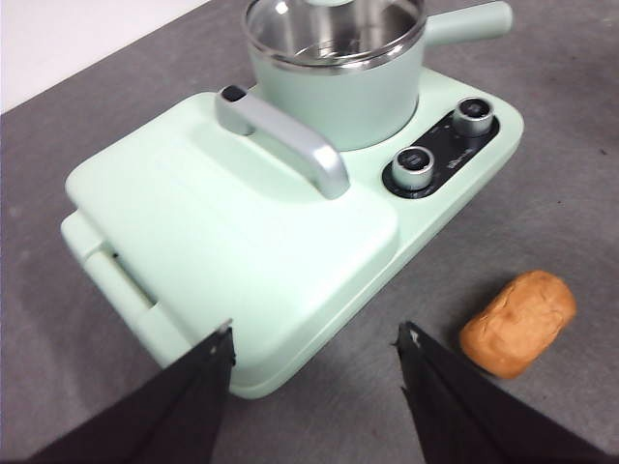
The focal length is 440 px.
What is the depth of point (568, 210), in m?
0.407
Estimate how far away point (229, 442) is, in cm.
31.9
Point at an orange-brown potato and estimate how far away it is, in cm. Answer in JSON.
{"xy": [519, 324], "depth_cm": 30.9}
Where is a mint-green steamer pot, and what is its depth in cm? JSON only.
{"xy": [336, 89], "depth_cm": 35.3}
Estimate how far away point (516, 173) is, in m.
0.440
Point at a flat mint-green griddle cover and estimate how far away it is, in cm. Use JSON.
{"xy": [227, 217], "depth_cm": 32.8}
